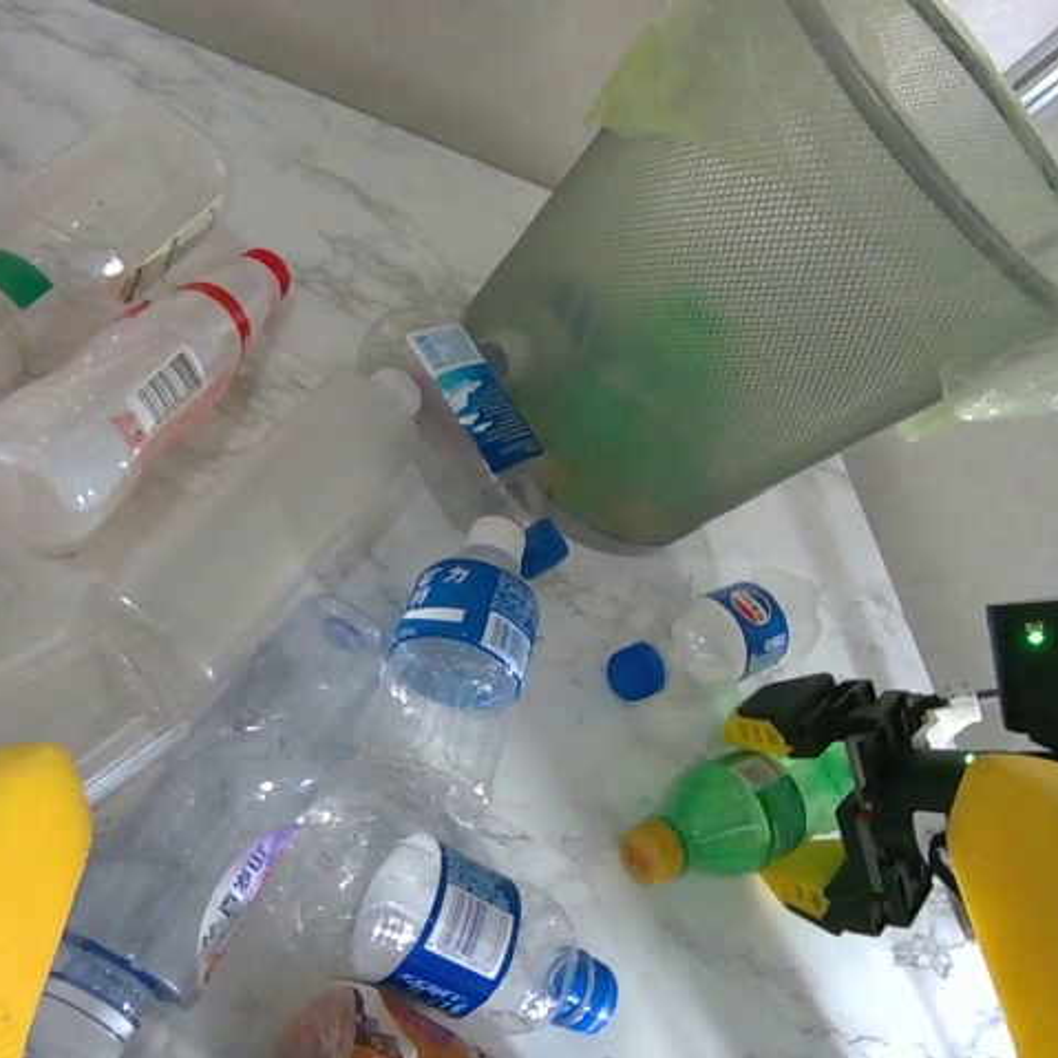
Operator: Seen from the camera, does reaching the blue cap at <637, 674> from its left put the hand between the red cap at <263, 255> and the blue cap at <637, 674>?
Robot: Yes.
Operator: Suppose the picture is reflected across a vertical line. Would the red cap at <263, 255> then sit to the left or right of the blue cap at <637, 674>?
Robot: Right.
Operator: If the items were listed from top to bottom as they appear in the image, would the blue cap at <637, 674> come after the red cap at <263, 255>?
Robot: Yes.
